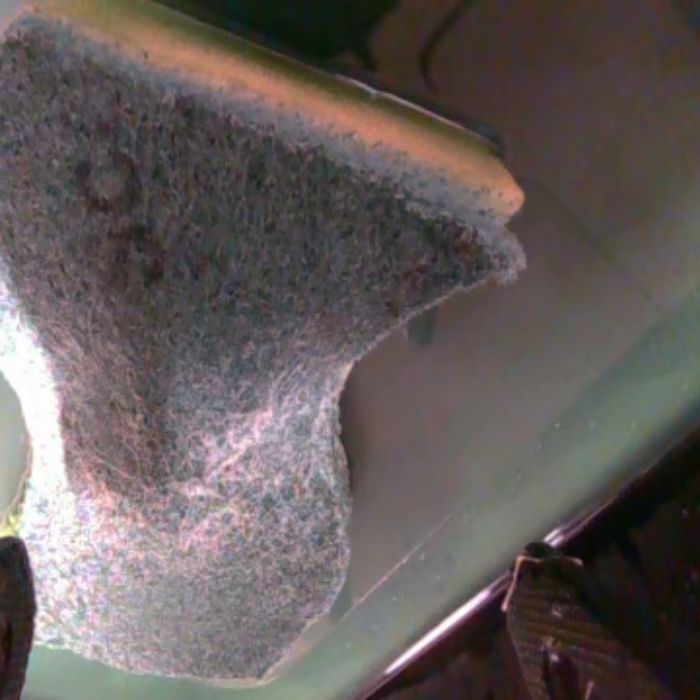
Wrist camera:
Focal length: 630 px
Point to a rough grey-green sponge. x=191, y=370
